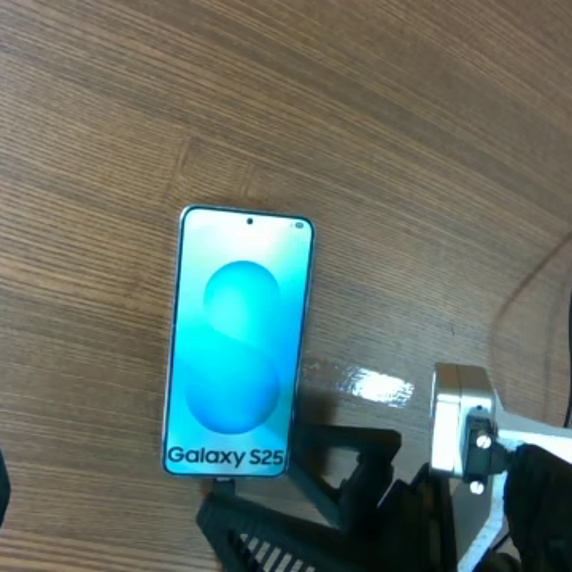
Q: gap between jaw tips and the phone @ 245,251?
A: Approximately 7.0 inches.
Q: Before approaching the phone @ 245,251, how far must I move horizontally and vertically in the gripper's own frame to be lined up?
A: Left by 0.4 inches, then down by 1.1 inches.
